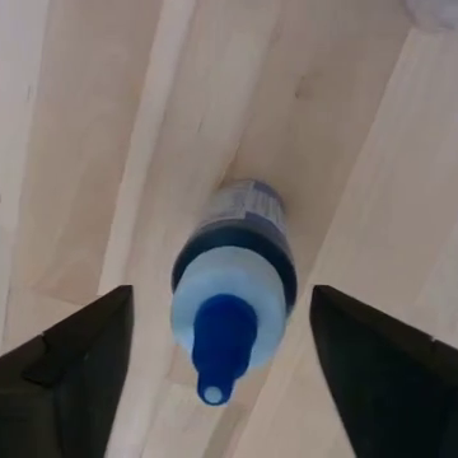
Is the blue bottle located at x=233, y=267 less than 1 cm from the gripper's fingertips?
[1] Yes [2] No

2

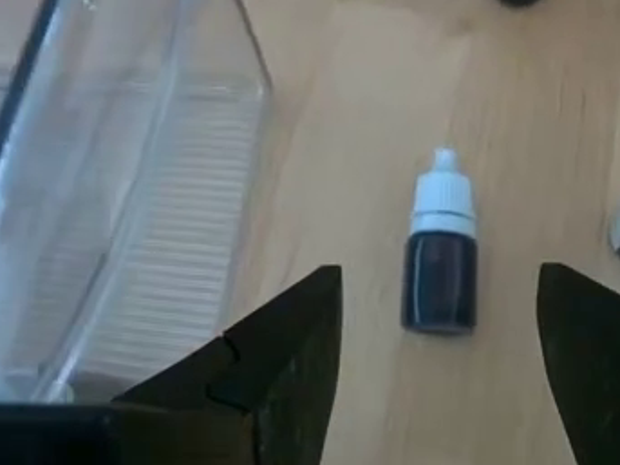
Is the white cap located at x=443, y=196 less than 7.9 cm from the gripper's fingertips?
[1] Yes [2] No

1

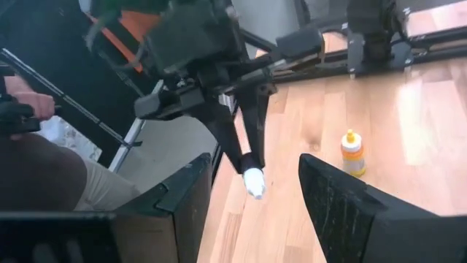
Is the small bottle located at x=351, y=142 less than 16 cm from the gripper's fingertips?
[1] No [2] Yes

1

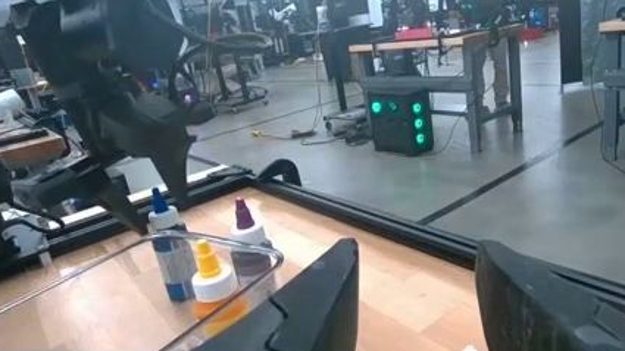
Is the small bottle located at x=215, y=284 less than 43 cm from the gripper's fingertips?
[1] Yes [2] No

1

